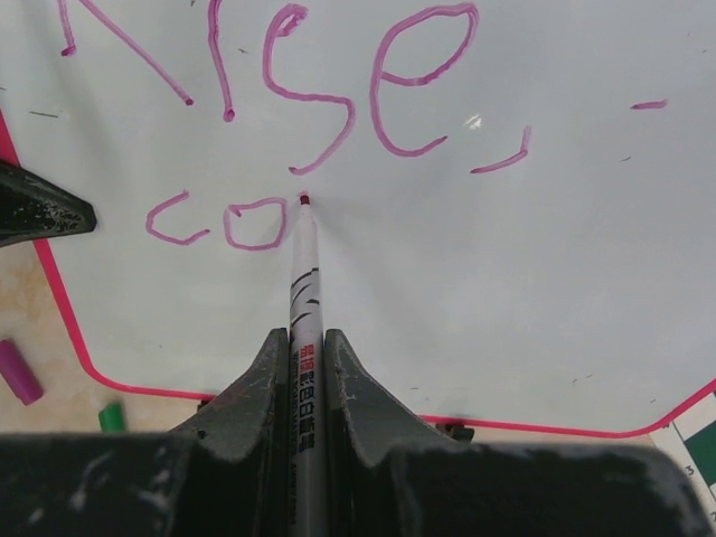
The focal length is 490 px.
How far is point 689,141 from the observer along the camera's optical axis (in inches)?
6.63

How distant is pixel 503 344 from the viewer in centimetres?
25.0

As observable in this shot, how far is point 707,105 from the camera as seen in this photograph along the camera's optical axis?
6.28 inches

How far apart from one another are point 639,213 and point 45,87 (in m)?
0.215

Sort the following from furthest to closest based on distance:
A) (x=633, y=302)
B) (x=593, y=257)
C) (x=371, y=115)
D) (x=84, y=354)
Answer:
(x=84, y=354)
(x=633, y=302)
(x=593, y=257)
(x=371, y=115)

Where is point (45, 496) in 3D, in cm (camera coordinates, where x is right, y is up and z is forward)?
(-2.0, -1.5, 3.0)

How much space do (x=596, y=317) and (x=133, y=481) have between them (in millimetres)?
240

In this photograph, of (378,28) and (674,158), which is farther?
(674,158)

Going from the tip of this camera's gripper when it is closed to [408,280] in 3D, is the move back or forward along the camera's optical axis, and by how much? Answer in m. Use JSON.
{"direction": "forward", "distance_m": 0.067}

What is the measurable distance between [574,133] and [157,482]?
0.169 metres

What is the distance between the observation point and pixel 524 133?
165 millimetres

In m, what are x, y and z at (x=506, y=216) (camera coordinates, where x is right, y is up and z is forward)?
(0.057, 0.020, 0.190)

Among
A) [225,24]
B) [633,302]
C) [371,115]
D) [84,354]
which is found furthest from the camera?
[84,354]

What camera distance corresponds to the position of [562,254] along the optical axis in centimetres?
20.5

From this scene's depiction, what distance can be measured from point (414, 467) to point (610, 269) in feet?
0.678

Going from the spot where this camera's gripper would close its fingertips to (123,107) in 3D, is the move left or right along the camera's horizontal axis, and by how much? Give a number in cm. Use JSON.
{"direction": "left", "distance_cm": 6.3}

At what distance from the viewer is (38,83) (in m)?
0.147

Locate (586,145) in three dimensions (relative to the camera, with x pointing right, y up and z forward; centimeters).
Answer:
(7.7, 4.1, 16.9)

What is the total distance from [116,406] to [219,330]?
0.357 feet

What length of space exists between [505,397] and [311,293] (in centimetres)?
18.3

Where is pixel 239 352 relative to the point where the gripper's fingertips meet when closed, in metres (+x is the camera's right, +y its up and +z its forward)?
(-0.049, -0.023, 0.105)

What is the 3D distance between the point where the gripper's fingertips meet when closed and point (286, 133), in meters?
0.069

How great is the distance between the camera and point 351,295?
0.222 meters

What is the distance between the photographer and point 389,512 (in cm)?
3.2

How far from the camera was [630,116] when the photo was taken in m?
0.161

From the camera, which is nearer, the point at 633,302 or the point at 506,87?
the point at 506,87

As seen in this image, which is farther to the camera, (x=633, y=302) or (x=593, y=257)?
(x=633, y=302)
